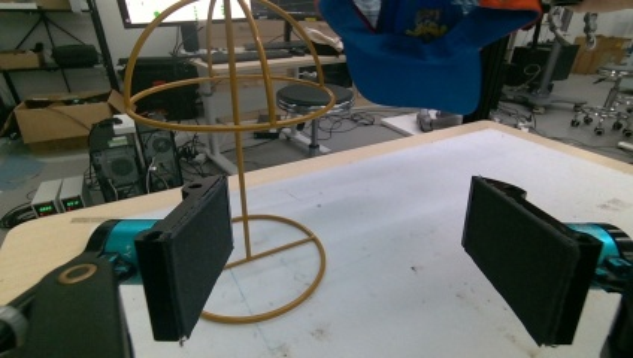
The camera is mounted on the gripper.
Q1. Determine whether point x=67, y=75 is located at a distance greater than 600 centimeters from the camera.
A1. no

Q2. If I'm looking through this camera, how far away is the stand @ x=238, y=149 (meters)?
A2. 0.289

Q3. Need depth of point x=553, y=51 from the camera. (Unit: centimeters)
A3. 346.7

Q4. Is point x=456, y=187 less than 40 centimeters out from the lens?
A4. no

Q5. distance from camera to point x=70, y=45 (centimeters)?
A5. 235.5

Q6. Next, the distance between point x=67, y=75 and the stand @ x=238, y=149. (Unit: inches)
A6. 121.7

